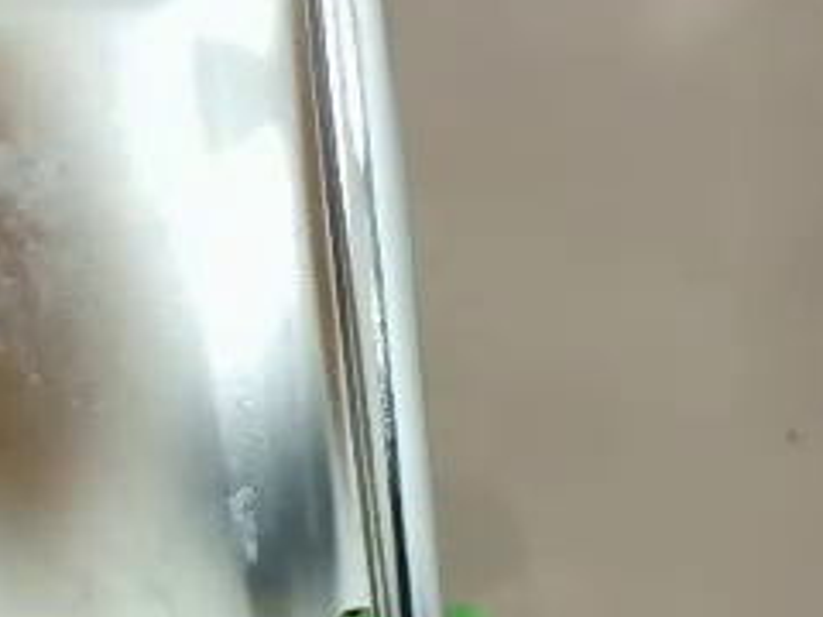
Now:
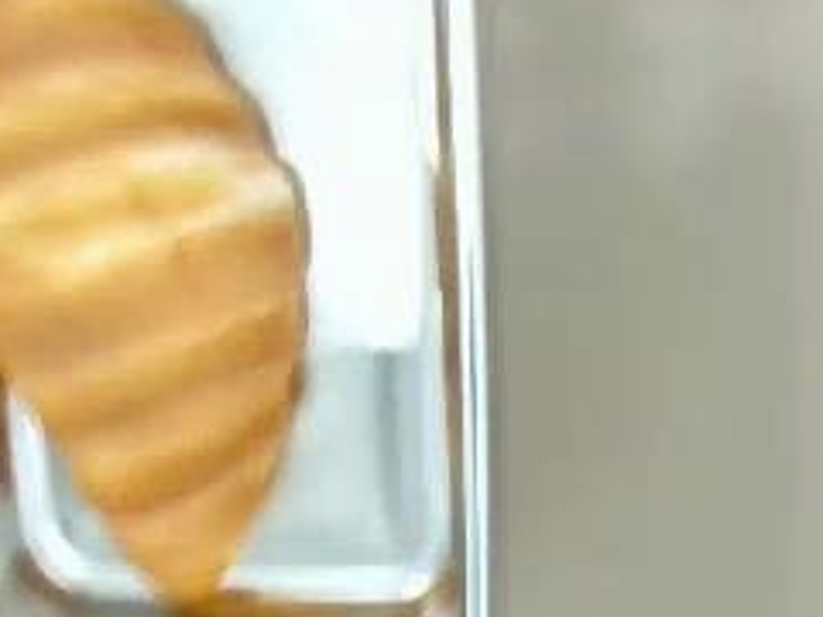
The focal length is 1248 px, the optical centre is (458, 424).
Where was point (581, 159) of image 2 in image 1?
[504, 177]
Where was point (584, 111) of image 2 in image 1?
[503, 130]
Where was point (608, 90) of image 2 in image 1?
[524, 108]
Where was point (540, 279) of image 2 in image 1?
[476, 294]
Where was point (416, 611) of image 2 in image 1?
hidden
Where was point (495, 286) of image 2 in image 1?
[434, 304]
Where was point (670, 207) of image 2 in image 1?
[595, 215]
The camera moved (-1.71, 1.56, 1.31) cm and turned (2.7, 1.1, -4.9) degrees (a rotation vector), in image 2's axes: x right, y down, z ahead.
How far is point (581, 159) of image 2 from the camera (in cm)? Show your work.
Same point in image 1: (504, 177)
Lens distortion: small
With the camera's turn undone = (504, 177) rotated by (-2.7, -1.1, 4.9) degrees = (498, 241)
Parallax in x = 498 − 581 = -83 px
Pixels from centre = 498 − 458 = 40 px
Depth = (focal length × move right − pixels from centre × move ahead) / parallax = (1248 × (-1.71) − 40 × 1.31) / (-83) = (-2134.08 − 52.4) / (-83) = -2186.48 / (-83) = 26.3 cm
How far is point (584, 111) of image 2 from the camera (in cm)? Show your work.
Same point in image 1: (503, 130)
Lens distortion: small
With the camera's turn undone = (503, 130) rotated by (-2.7, -1.1, 4.9) degrees = (501, 195)
Parallax in y = 195 − 111 = 84 px
Pixels from centre = 195 − 424 = -229 px
Depth = (focal length × move down − pixels from centre × move ahead) / parallax = (1248 × 1.56 − (-229) × 1.31) / 84 = (1946.88 − (-299.99)) / 84 = 2246.87 / 84 = 26.7 cm
